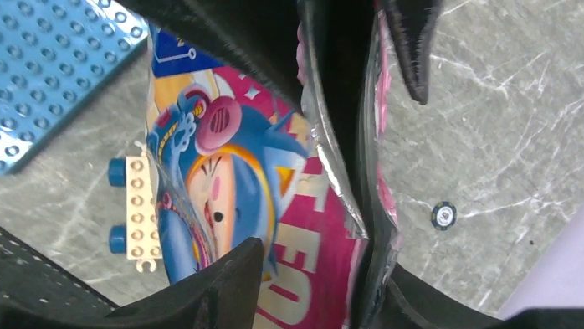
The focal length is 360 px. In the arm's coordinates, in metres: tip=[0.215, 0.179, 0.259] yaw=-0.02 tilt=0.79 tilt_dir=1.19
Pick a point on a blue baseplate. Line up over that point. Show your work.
Blue baseplate: at (38, 67)
Where the gripper would land: (309, 244)
Error right in the image ≈ -0.163 m
Error up in the image ≈ 0.106 m
Image right, in the arm's axes = (cos(yaw), sin(yaw)) = (cos(-0.02), sin(-0.02)) = (1.000, -0.020)
Image up, in the arm's axes = (-sin(yaw), cos(yaw)) = (0.020, 1.000)
Move = error right × image right + error up × image up = -0.163 × (1.000, -0.020) + 0.106 × (0.020, 1.000) = (-0.161, 0.109) m
Goal = tip + move = (0.215, 0.179) + (-0.161, 0.109) = (0.054, 0.288) m
Distance to move = √((-0.161)² + 0.109²) = 0.194 m
Lined up already (within 0.02 m)? 0.194 ≥ 0.02, so no
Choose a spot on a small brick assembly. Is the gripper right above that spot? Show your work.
Small brick assembly: at (138, 209)
Where the gripper would land: (309, 244)
Error right in the image ≈ -0.095 m
Error up in the image ≈ -0.017 m (measured parallel to the ground, though from here the point appears above the landing spot)
Image right, in the arm's axes = (cos(yaw), sin(yaw)) = (cos(-0.02), sin(-0.02)) = (1.000, -0.020)
Image up, in the arm's axes = (-sin(yaw), cos(yaw)) = (0.020, 1.000)
Move = error right × image right + error up × image up = -0.095 × (1.000, -0.020) + (-0.017) × (0.020, 1.000) = (-0.095, -0.015) m
Goal = tip + move = (0.215, 0.179) + (-0.095, -0.015) = (0.120, 0.164) m
Distance to move = √((-0.095)² + (-0.015)²) = 0.096 m
Lined up (within 0.02 m)? 0.096 ≥ 0.02, so no
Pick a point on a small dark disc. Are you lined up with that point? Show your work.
Small dark disc: at (443, 215)
Where the gripper would land: (309, 244)
Error right in the image ≈ 0.266 m
Error up in the image ≈ -0.050 m (measured parallel to the ground, though from here the point appears above the landing spot)
Image right, in the arm's axes = (cos(yaw), sin(yaw)) = (cos(-0.02), sin(-0.02)) = (1.000, -0.020)
Image up, in the arm's axes = (-sin(yaw), cos(yaw)) = (0.020, 1.000)
Move = error right × image right + error up × image up = 0.266 × (1.000, -0.020) + (-0.050) × (0.020, 1.000) = (0.265, -0.055) m
Goal = tip + move = (0.215, 0.179) + (0.265, -0.055) = (0.480, 0.124) m
Distance to move = √(0.265² + (-0.055)²) = 0.271 m
Lined up (within 0.02 m)? 0.271 ≥ 0.02, so no
